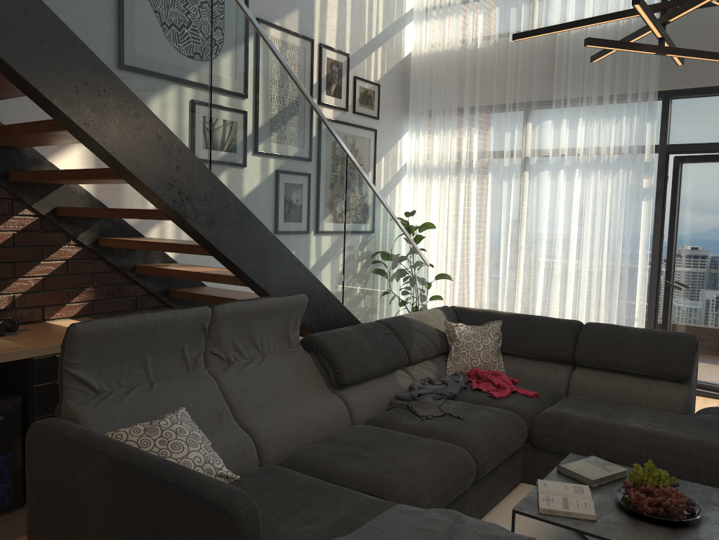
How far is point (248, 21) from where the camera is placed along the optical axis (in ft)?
9.80

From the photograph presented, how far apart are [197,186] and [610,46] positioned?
1739mm

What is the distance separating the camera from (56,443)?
6.68 feet

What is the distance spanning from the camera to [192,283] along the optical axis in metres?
4.28

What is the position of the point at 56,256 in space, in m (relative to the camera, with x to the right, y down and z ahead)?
(-1.70, -0.08, 3.49)

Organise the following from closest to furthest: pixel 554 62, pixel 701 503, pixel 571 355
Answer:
pixel 701 503
pixel 571 355
pixel 554 62

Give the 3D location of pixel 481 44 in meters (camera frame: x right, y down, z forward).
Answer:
(1.12, -2.08, 5.74)

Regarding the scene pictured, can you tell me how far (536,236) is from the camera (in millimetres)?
5678

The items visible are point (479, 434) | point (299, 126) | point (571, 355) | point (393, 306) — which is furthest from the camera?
point (393, 306)

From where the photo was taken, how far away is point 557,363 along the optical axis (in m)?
3.91

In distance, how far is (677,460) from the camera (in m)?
2.84

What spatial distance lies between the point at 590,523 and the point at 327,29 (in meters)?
4.38

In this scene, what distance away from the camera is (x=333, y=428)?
2956 mm

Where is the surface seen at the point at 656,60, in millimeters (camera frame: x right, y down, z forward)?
(2370, -1674, 4974)

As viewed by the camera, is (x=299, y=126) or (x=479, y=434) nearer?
(x=479, y=434)

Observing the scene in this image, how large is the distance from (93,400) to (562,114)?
4.57 m

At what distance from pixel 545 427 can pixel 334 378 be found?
111cm

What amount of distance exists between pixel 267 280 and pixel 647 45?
1.96m

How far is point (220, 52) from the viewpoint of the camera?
286cm

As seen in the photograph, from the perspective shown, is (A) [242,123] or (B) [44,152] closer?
(A) [242,123]

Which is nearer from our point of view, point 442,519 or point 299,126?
point 442,519

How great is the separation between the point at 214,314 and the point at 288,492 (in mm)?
861

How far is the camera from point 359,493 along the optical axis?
2.22 m
